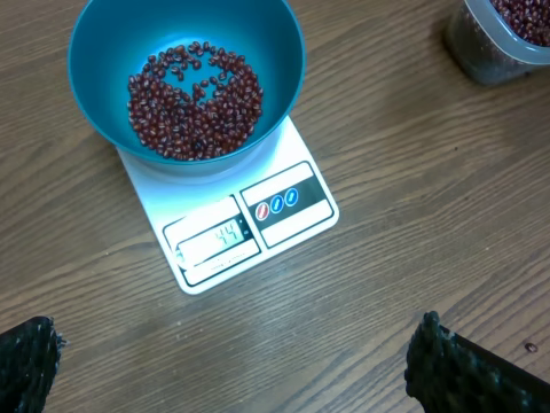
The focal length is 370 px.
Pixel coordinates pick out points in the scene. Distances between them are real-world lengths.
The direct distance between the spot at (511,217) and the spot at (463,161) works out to 7 centimeters.
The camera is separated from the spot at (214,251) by 31 centimeters.
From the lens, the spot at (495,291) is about 35 centimeters away.
